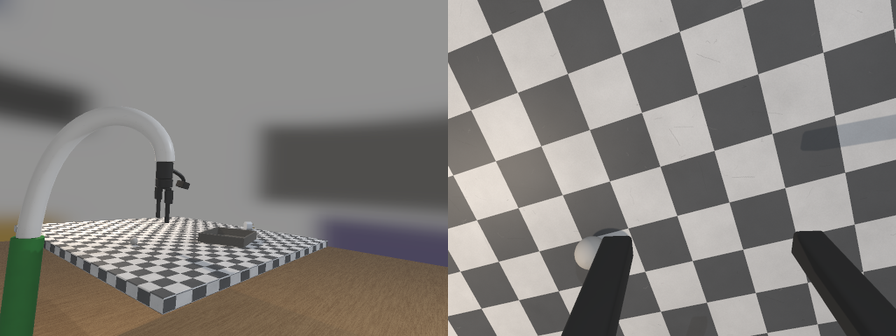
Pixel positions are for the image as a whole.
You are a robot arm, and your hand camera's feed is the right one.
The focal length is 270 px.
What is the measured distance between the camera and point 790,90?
0.190 metres

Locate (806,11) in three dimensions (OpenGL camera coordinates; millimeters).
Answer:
(86, 101, -177)

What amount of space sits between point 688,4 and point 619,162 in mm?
121

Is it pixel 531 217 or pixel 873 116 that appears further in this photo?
pixel 531 217

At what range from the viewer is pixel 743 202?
0.215 meters

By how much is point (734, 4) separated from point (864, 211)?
0.581ft

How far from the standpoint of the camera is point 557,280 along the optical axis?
0.252m

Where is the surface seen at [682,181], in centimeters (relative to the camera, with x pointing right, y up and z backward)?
(0.9, -1.1, -21.5)

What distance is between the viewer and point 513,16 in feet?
0.640

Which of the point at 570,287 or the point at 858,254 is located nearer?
the point at 858,254

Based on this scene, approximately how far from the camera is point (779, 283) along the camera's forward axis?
23.1cm

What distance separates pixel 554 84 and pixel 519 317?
226 millimetres

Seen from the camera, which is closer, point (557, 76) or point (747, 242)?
point (557, 76)

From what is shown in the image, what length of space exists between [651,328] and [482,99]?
0.798 ft

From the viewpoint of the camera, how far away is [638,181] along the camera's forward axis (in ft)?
0.718

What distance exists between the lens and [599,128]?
210 millimetres

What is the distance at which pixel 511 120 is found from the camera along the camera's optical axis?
0.216 metres
